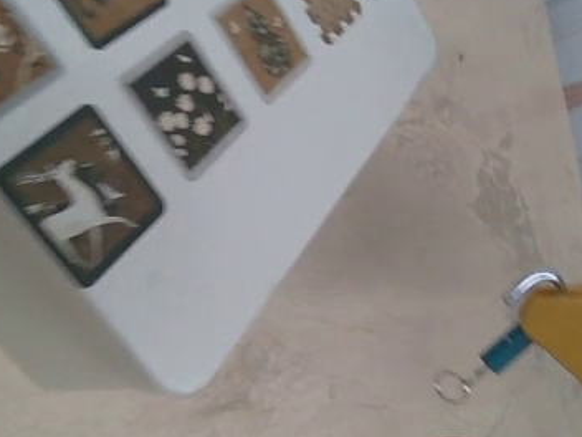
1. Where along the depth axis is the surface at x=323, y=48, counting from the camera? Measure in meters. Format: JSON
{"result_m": 0.268}
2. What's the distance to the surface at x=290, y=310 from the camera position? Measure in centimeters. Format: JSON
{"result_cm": 34.3}
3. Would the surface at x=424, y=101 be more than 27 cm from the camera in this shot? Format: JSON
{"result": true}
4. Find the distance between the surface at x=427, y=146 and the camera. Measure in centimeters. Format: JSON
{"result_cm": 48.4}
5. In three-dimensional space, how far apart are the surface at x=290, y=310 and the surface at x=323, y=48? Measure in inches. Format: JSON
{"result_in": 5.5}
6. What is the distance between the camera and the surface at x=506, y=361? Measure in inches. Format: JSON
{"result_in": 11.1}
